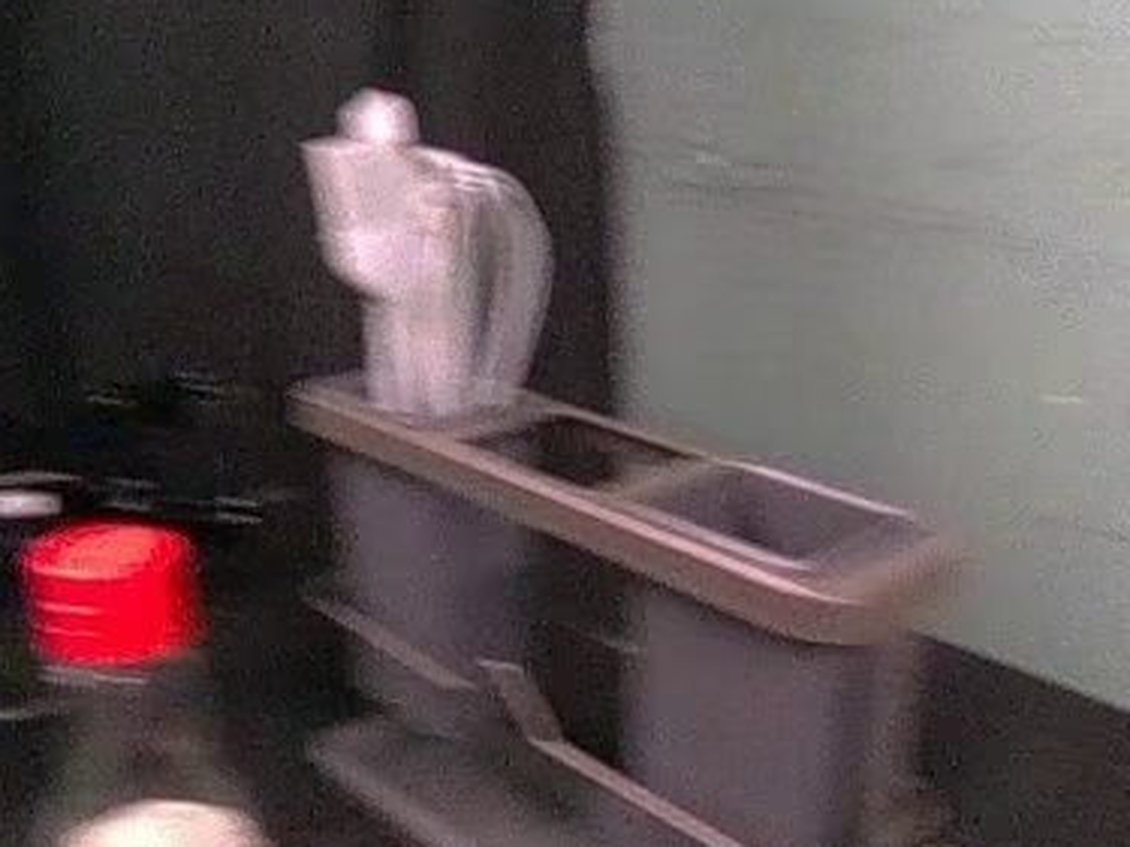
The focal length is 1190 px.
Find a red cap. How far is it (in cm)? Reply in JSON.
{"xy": [106, 586], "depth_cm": 25.6}
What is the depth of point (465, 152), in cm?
102.9
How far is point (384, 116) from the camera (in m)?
0.425
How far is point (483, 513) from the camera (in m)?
0.408
